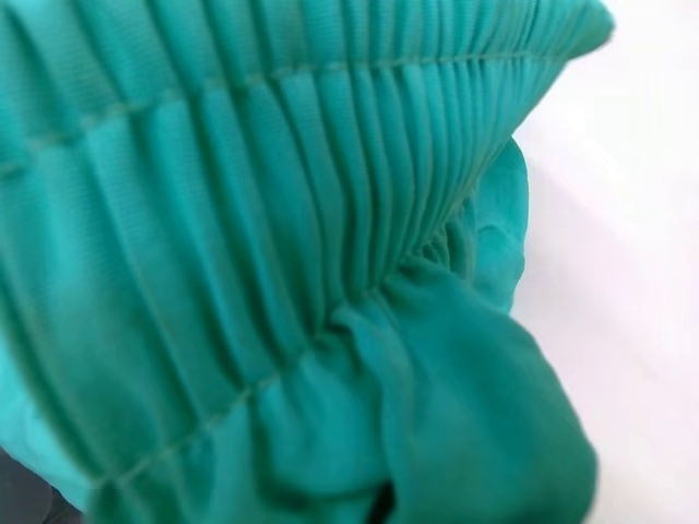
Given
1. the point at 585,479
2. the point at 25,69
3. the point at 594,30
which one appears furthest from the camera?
the point at 594,30

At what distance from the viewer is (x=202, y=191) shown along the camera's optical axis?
88 millimetres

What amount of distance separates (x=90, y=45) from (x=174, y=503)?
92 mm

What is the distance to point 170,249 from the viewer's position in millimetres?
87

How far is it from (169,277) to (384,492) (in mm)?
63

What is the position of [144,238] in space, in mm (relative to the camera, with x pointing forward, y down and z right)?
(85, -5, -40)

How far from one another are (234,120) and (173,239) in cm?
2.7

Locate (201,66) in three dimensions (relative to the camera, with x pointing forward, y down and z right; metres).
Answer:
(0.084, -0.039, -0.028)

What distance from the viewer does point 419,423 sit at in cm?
9.4

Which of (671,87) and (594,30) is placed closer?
(594,30)

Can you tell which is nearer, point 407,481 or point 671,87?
point 407,481

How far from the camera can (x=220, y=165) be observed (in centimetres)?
8.9

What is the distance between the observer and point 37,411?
0.08 metres

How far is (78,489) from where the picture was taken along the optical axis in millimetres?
89

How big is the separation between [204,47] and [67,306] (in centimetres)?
5.6

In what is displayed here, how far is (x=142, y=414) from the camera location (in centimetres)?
8.8

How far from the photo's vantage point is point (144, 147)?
8.3 centimetres

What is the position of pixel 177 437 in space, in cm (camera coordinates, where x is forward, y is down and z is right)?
(9.2, 3.8, -3.6)

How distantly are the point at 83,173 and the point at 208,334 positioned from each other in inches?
1.57

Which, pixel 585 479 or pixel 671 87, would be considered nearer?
pixel 585 479

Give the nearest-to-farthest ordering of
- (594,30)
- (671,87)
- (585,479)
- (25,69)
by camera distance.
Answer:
(25,69), (585,479), (594,30), (671,87)

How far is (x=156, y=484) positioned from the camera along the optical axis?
9.1cm

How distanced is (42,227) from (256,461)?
63 millimetres
